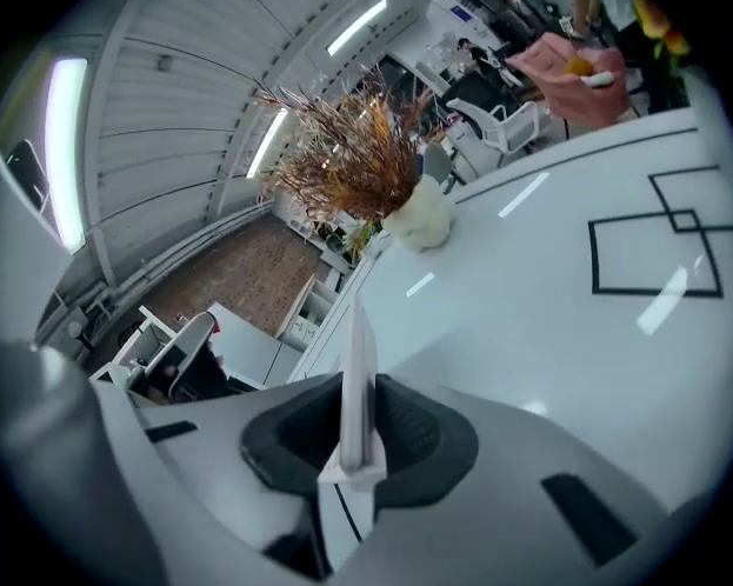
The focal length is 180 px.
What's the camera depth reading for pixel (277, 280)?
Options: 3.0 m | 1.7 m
3.0 m
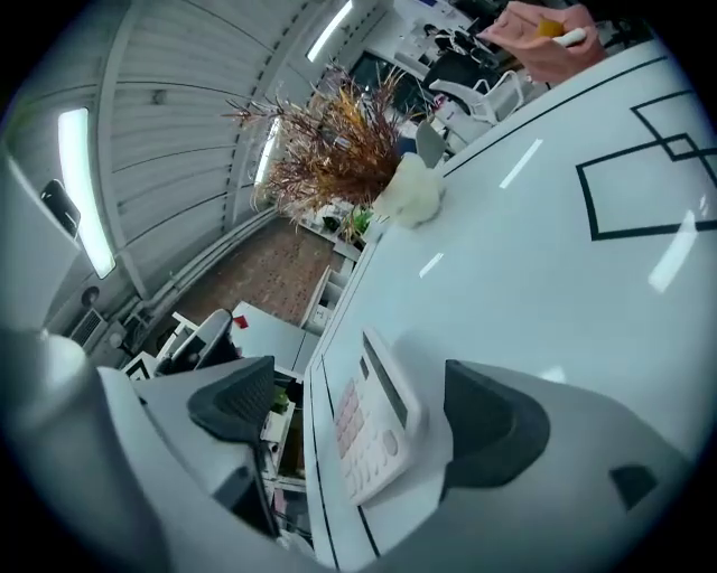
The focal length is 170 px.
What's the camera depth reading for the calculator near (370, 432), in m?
0.1 m
